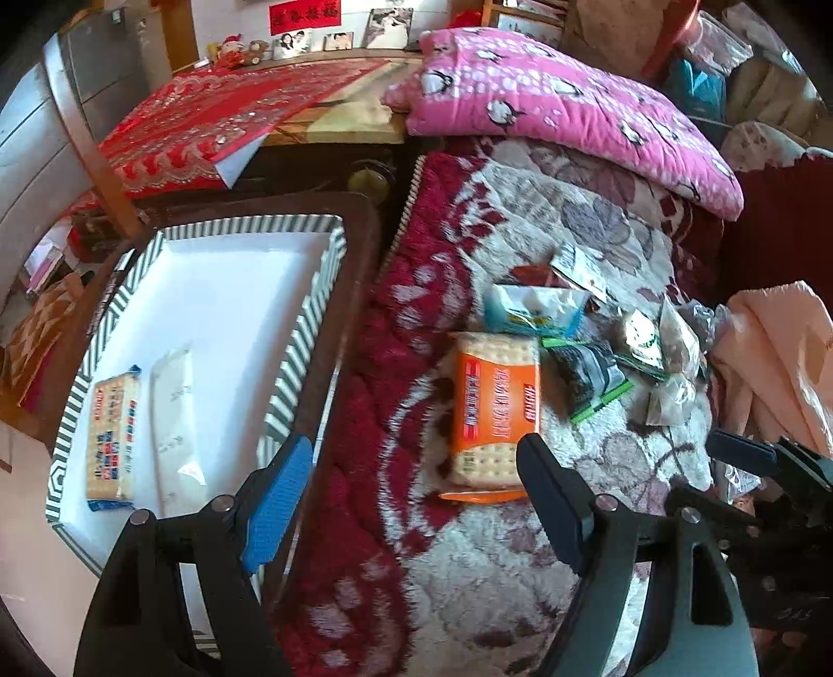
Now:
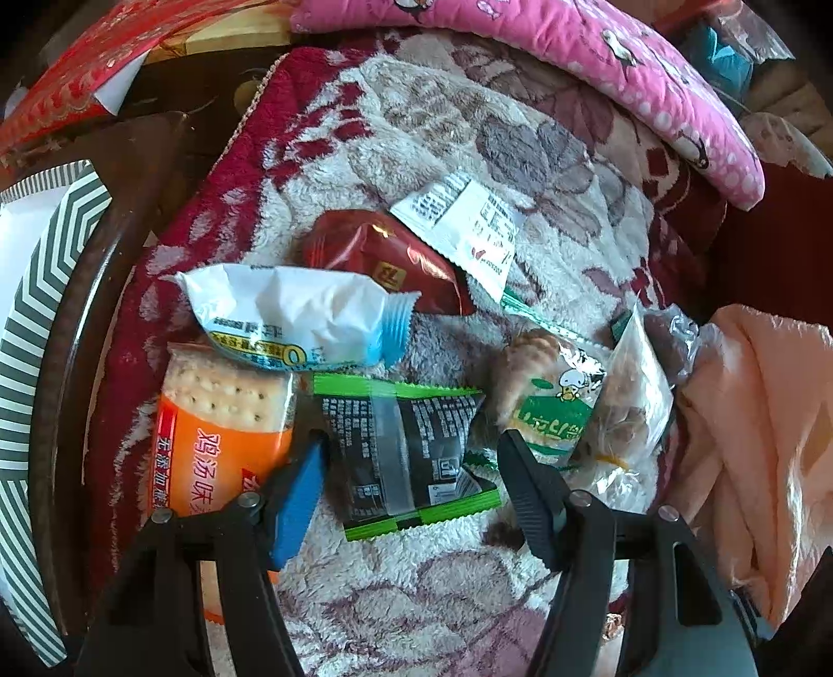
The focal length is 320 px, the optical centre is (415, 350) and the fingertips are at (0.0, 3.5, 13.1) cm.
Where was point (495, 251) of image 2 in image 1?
[598, 281]
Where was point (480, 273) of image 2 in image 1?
[595, 292]
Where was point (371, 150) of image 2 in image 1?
[514, 231]
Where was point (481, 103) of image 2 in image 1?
[559, 192]
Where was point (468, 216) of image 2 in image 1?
[582, 265]
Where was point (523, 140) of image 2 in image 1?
[586, 214]
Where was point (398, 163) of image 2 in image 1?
[531, 238]
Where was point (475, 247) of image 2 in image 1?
[590, 280]
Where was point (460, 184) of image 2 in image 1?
[571, 248]
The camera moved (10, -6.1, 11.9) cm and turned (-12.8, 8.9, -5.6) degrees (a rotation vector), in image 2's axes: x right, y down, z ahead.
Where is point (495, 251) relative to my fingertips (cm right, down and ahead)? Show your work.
Match in image 1: (598, 281)
Lens distortion: too large to triangulate
Estimated depth ≈ 14.3 cm
Right of the camera ≈ 3.8 cm
Down from the camera ≈ -4.7 cm
Offset = (right, down, depth) - fingertips = (3.8, -4.7, 14.3) - (0.0, 3.5, 13.1) = (3.8, -8.2, 1.2) cm
Between the fingers? no
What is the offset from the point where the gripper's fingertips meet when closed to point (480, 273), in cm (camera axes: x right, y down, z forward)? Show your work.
Match in image 1: (595, 292)
Lens distortion: too large to triangulate
Estimated depth ≈ 13.6 cm
Right of the camera ≈ 2.9 cm
Down from the camera ≈ -3.4 cm
Offset = (right, down, depth) - fingertips = (2.9, -3.4, 13.6) - (0.0, 3.5, 13.1) = (2.9, -6.9, 0.5) cm
Between the fingers? no
